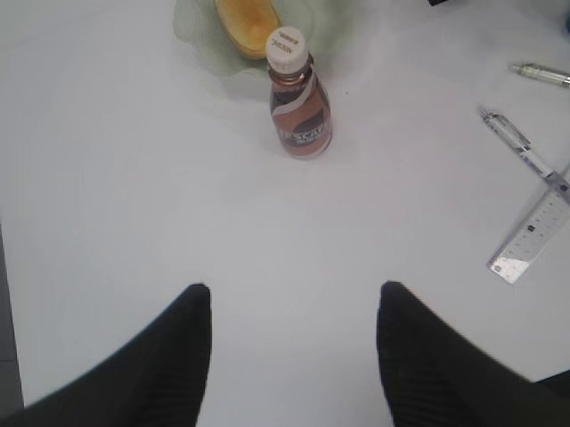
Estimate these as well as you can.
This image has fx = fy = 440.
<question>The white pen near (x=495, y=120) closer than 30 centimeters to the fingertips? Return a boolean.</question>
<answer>false</answer>
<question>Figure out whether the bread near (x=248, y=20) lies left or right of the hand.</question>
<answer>left</answer>
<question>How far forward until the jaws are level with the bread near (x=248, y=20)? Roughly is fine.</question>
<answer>about 40 centimeters</answer>
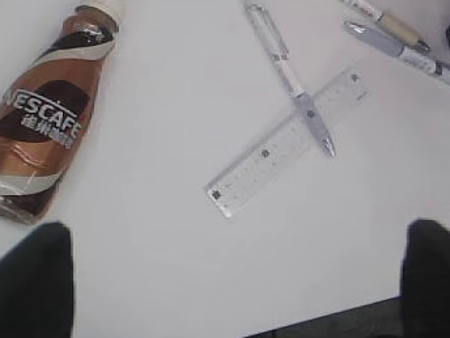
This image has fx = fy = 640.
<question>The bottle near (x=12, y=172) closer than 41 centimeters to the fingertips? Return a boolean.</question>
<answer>true</answer>
